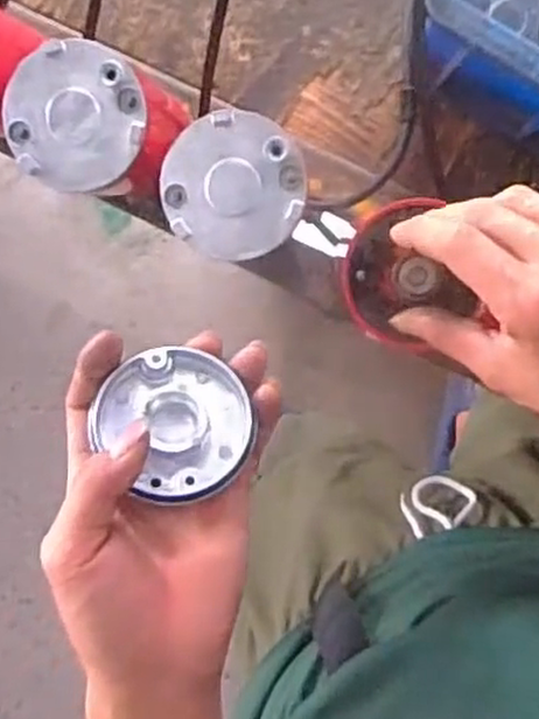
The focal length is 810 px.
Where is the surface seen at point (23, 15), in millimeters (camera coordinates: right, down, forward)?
(-176, -246, 573)

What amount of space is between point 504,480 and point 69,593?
0.371 meters

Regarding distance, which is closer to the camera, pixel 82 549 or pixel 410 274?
pixel 82 549

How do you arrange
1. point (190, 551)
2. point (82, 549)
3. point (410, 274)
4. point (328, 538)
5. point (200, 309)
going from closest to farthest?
point (82, 549)
point (190, 551)
point (410, 274)
point (328, 538)
point (200, 309)

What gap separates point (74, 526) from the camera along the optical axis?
0.319 meters

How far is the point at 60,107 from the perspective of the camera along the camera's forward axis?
416mm

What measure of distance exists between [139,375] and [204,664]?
0.132 metres

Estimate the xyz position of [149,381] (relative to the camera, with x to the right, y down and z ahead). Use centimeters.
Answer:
(-5.6, 1.0, 37.8)

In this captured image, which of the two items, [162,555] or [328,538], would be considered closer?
[162,555]

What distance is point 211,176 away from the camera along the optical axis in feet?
1.379

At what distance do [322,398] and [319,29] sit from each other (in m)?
0.910

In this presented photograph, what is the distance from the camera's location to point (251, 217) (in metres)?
0.421

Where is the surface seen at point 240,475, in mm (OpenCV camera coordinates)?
(-13, 53, 369)

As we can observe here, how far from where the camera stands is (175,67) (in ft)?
1.889

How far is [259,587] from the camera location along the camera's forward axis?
0.590 meters

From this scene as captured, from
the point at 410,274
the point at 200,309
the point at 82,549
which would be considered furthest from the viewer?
the point at 200,309

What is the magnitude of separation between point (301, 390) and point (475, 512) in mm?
894

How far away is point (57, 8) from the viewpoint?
581 mm

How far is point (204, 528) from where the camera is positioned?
0.361 meters

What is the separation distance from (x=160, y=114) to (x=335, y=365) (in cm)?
89.7

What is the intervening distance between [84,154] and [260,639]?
34.2 centimetres

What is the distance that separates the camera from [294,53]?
57.7 centimetres

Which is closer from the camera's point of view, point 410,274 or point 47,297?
point 410,274
